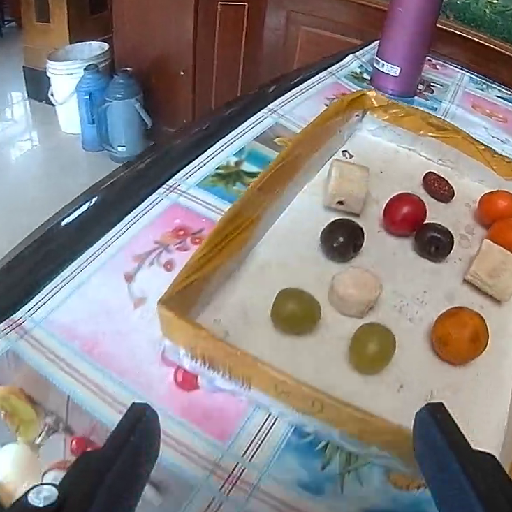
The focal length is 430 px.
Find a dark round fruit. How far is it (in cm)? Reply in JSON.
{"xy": [344, 238], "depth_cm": 25.8}
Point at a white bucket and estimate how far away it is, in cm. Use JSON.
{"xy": [68, 61], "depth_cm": 141.6}
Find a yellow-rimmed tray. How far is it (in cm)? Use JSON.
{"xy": [262, 247], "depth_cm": 26.6}
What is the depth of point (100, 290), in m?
0.23
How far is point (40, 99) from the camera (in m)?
1.88
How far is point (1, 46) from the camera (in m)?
2.57
